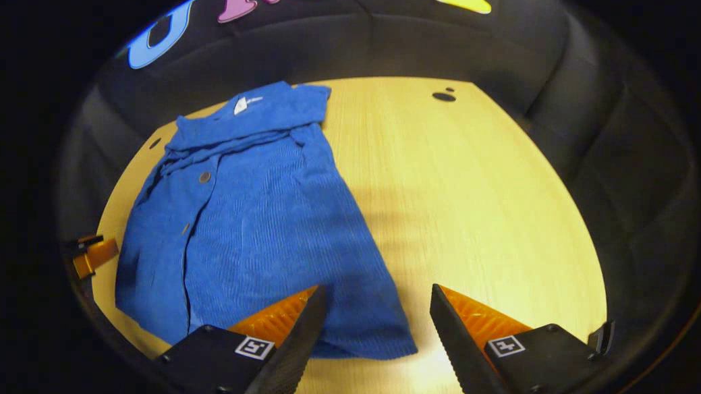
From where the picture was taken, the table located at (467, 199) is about 23 centimetres away.
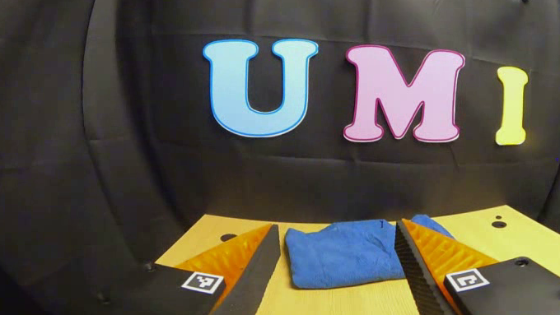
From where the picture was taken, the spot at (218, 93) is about 76 centimetres away.
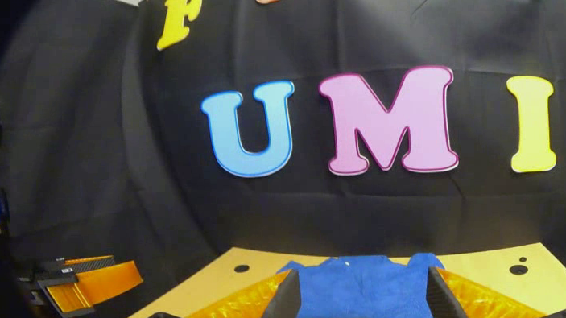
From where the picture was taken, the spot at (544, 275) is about 34 centimetres away.
